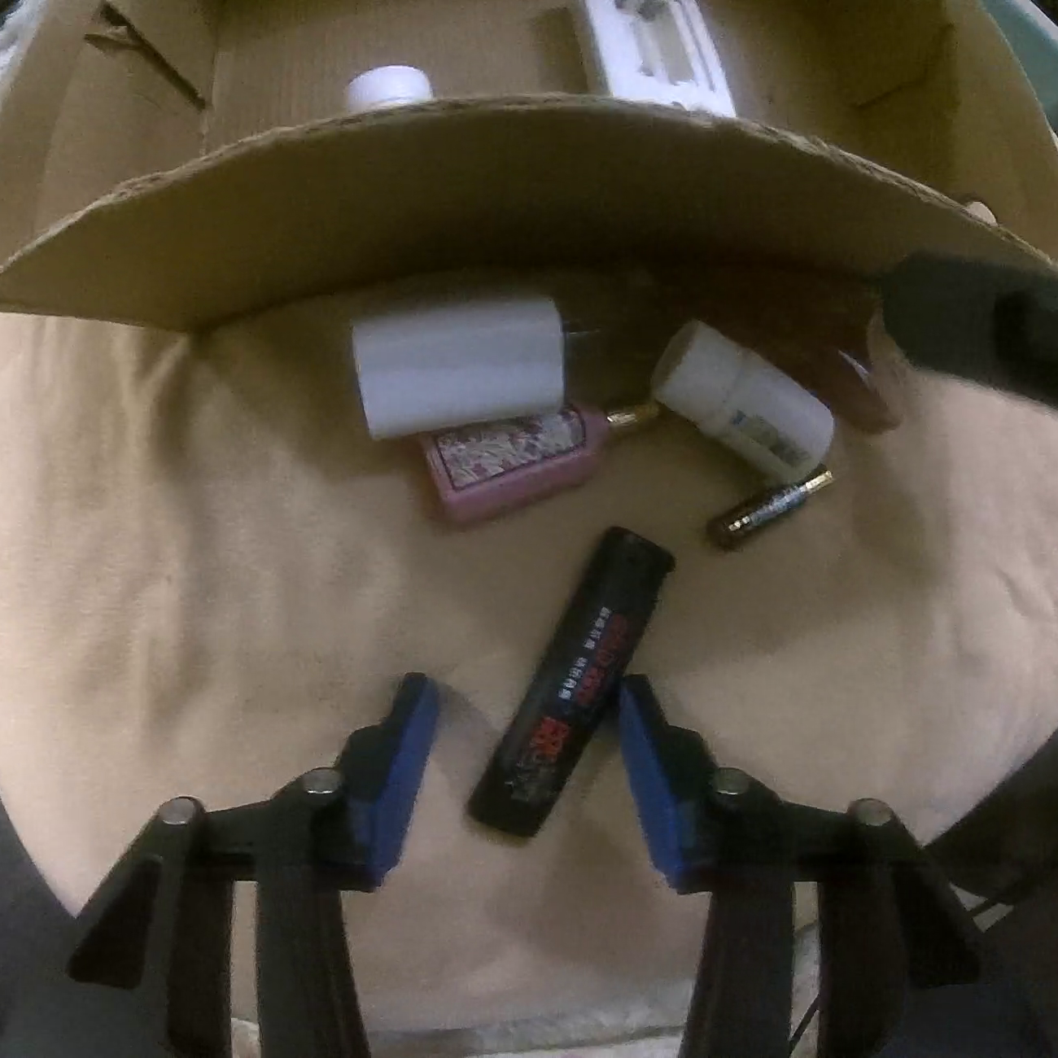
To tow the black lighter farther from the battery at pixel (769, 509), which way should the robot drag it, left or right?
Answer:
left
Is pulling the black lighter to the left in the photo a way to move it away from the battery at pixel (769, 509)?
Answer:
yes
